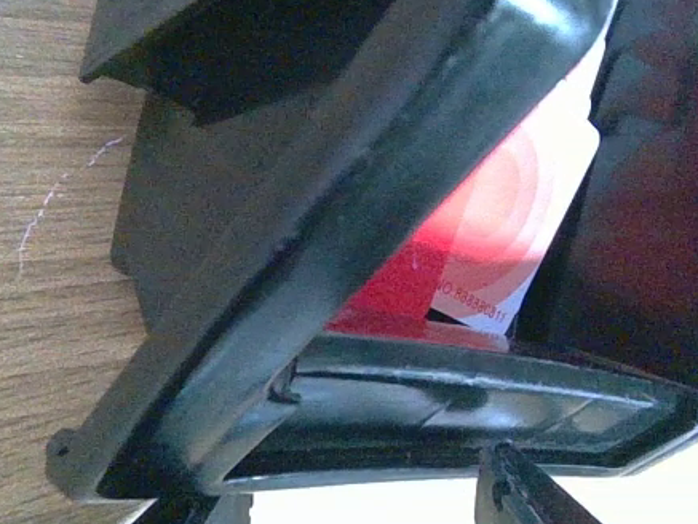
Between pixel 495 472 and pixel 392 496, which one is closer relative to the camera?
pixel 495 472

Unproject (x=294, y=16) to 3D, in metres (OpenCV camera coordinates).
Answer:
(-0.006, -0.026, 0.066)

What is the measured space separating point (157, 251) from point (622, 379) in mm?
72

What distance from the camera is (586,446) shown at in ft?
0.358

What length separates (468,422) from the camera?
90mm

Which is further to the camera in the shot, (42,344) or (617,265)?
(617,265)

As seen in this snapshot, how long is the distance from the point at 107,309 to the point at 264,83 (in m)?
0.046

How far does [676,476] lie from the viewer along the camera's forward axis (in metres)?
0.219

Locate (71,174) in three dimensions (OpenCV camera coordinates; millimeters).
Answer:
(-40, -13, 91)

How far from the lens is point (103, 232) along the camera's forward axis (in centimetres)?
9.4

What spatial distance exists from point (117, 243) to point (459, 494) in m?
0.098

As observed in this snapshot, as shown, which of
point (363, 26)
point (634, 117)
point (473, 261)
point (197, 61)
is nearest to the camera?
point (363, 26)

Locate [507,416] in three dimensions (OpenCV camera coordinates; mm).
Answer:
(23, 22, 91)

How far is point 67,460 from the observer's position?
0.068 meters

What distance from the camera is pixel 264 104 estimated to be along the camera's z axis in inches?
2.70

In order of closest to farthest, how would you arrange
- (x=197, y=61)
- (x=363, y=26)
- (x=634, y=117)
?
(x=363, y=26) < (x=197, y=61) < (x=634, y=117)

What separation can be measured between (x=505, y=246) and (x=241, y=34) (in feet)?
0.226

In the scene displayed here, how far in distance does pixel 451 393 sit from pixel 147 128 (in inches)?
2.29

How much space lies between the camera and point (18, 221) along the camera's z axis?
87 mm

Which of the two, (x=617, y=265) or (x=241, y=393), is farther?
(x=617, y=265)

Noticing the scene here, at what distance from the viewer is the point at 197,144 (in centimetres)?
7.9

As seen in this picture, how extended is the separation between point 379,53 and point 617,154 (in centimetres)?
11.2

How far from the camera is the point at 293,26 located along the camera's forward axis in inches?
2.61
